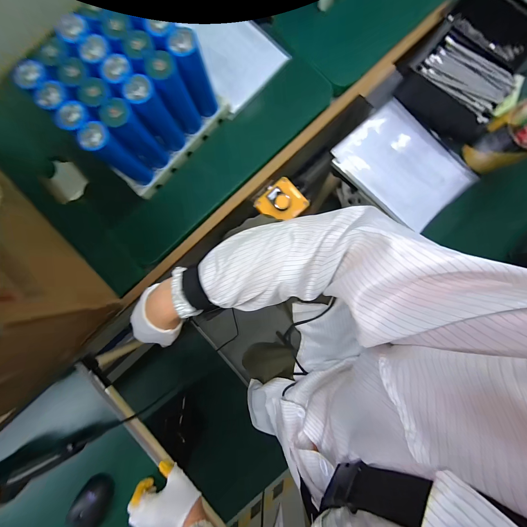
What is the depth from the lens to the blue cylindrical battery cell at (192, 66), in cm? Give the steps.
Opposite edges: (176, 27), (208, 117)
Actual size across the view ~ 15.1 cm
Size in the image = sqrt((208 - 176)**2 + (117 - 27)**2) = 96 px
Focal length ~ 240 px
Distance = focal length * actual size / size in the image = 240 * 15.1 / 96 = 37.8 cm
